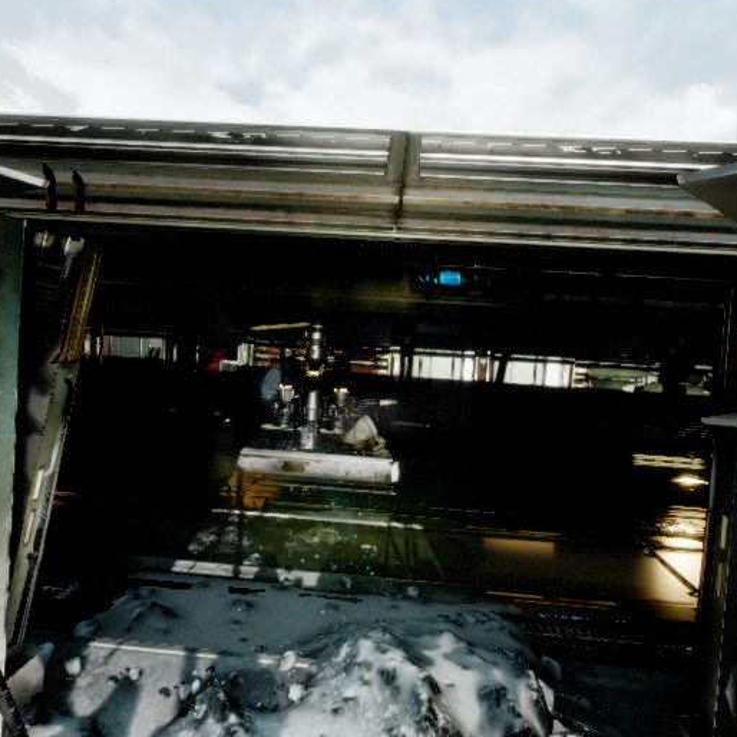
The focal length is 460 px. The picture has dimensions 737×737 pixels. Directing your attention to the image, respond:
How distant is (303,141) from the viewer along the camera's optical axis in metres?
4.59

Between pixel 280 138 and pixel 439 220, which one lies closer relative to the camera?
pixel 439 220

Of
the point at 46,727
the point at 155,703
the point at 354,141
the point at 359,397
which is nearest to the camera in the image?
the point at 46,727

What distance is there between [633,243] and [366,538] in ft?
17.1

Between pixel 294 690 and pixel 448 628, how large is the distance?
1578 millimetres

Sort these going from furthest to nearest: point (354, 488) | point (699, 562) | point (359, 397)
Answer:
point (359, 397)
point (354, 488)
point (699, 562)

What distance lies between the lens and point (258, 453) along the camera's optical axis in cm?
873

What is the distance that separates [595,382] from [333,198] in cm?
927

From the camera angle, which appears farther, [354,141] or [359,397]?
[359,397]

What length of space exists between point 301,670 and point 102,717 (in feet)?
3.76

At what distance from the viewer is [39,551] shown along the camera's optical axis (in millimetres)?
2605

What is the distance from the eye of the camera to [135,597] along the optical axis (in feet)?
14.8

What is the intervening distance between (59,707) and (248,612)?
175 cm

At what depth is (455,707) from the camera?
276 centimetres

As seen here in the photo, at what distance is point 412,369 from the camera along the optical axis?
33.8ft

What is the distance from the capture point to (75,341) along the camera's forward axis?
2.43 metres

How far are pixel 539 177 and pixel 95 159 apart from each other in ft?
12.3

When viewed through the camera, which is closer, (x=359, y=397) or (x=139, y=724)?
(x=139, y=724)

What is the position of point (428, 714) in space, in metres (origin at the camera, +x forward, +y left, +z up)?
(2.58, -0.33, -1.87)

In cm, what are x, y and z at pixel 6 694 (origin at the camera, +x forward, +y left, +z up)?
(177, 132, -118)

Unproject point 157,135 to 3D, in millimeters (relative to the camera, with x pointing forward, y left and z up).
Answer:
(4880, 2269, 2520)

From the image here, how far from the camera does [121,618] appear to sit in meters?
4.21

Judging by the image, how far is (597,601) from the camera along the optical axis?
16.2ft
